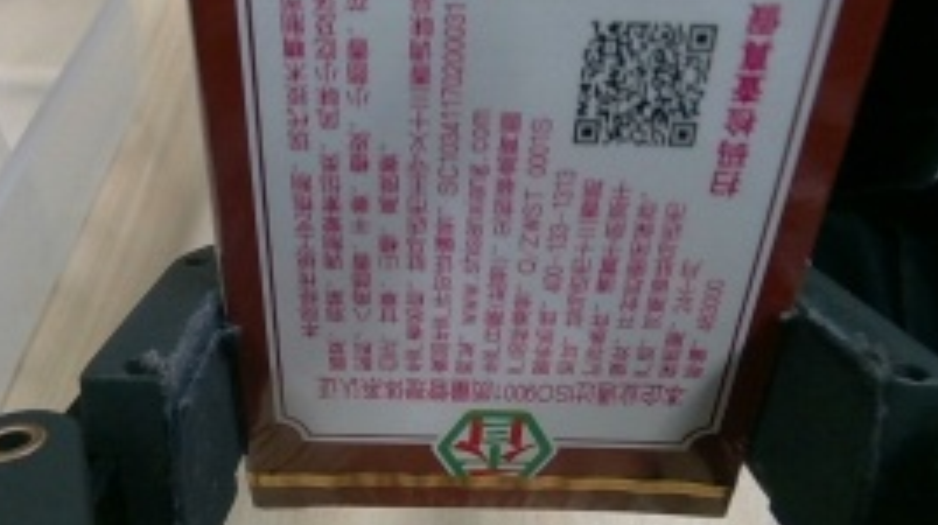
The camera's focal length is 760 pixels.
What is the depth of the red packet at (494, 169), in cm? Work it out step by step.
Actual span ≈ 5.5 cm
Endpoints: (215, 169), (831, 169)
Span in the image = 831 - 215 = 616 px
Depth = focal length × actual span / span in the image = 760 × 5.5 / 616 = 6.8 cm
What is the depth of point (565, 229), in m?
0.071
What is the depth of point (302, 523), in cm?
16.1
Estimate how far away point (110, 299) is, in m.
0.194
